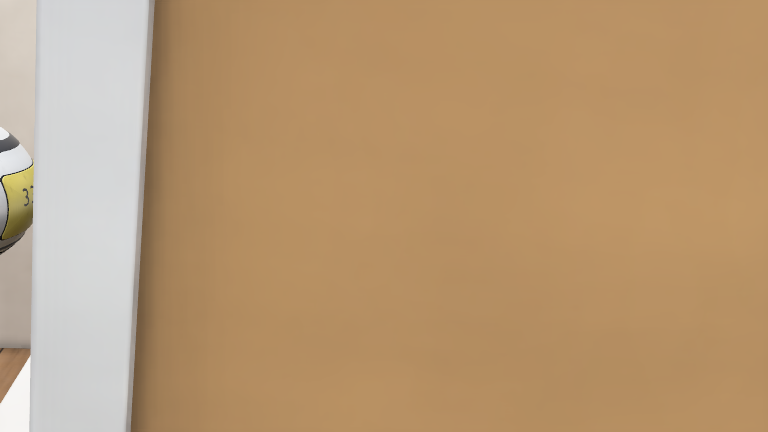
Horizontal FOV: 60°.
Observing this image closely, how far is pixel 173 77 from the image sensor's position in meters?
0.211

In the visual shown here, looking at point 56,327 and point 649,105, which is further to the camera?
point 649,105

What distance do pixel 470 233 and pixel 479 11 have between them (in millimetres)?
80

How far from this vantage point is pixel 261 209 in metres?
0.229

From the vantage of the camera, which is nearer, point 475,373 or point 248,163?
point 248,163

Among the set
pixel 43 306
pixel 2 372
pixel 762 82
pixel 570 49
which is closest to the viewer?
pixel 43 306

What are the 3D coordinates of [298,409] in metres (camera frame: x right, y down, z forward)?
(-0.032, 0.074, 0.251)

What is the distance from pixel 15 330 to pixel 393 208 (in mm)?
2151

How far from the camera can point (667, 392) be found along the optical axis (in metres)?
0.289

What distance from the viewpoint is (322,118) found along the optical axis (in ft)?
0.739

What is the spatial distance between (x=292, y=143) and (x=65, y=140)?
70 millimetres

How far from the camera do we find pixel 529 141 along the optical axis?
0.245m

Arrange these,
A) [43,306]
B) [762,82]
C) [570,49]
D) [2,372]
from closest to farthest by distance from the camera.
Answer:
[43,306] < [570,49] < [762,82] < [2,372]

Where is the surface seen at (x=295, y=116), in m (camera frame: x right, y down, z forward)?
(-0.030, -0.034, 0.223)

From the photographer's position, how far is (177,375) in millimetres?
237

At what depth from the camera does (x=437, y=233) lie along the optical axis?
9.67 inches

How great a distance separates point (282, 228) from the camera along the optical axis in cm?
23.2

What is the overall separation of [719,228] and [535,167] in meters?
0.089

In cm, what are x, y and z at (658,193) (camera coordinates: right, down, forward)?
(10.9, -0.9, 26.3)

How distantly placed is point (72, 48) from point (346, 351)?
0.453 ft

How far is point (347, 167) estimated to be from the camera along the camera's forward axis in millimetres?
232

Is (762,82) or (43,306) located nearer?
(43,306)

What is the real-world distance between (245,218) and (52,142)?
0.064 meters
